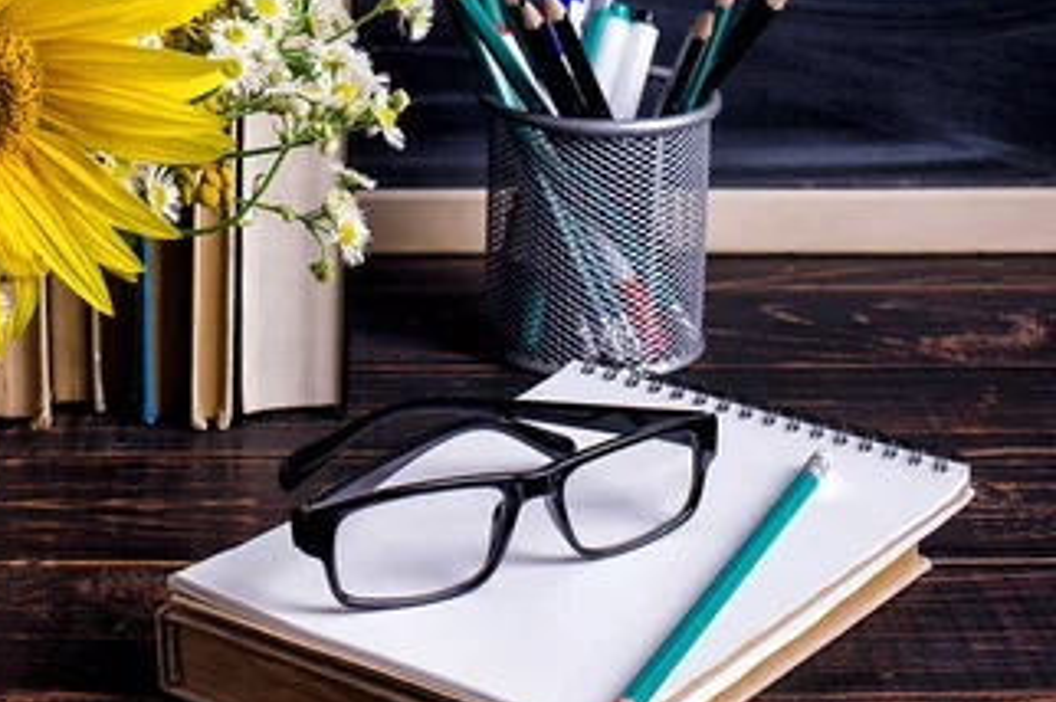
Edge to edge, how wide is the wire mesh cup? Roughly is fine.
roughly 8 cm
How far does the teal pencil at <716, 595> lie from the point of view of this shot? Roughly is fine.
roughly 116 cm
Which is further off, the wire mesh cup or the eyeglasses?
the wire mesh cup
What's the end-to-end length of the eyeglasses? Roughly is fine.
roughly 14 cm
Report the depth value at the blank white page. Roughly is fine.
roughly 116 cm
